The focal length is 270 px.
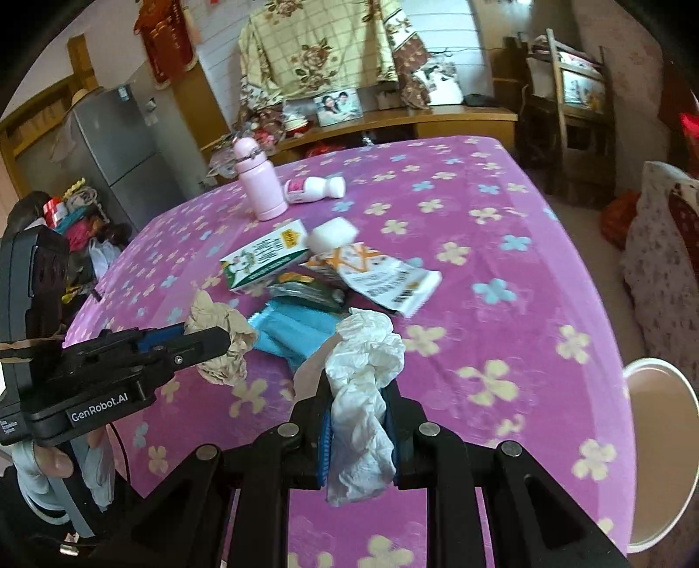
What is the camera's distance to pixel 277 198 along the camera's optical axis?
46.2cm

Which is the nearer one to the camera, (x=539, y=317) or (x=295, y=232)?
(x=539, y=317)

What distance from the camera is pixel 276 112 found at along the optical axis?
1.222 meters

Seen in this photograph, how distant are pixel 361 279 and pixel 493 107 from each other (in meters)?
1.520

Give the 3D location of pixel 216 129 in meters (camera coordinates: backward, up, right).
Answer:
(-1.457, 1.322, -0.993)

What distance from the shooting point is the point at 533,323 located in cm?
20.8

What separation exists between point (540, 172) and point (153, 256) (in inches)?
75.39

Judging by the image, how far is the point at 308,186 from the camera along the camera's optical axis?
1.473ft

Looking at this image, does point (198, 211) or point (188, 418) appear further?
point (198, 211)

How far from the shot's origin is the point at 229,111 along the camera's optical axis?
134.6 cm

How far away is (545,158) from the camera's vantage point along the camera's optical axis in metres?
0.963

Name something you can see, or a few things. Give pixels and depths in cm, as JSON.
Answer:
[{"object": "pink label", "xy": [297, 190], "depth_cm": 45.6}, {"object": "dark green foil wrapper", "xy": [306, 291], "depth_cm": 26.1}, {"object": "blue foil pouch", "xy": [292, 332], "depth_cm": 24.2}, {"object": "white foam block", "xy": [334, 234], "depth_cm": 30.5}, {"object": "crumpled white tissue", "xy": [365, 393], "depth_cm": 9.2}, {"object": "tall pink insulated bottle", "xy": [257, 183], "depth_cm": 42.8}]

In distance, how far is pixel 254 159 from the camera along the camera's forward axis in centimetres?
39.6

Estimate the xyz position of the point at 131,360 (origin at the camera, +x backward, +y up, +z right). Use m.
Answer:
(-0.098, -0.025, -0.109)

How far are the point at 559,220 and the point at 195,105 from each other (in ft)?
7.846

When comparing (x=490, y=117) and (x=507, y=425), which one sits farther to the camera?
(x=490, y=117)

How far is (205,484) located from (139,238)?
1264mm

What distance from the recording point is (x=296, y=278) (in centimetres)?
26.6
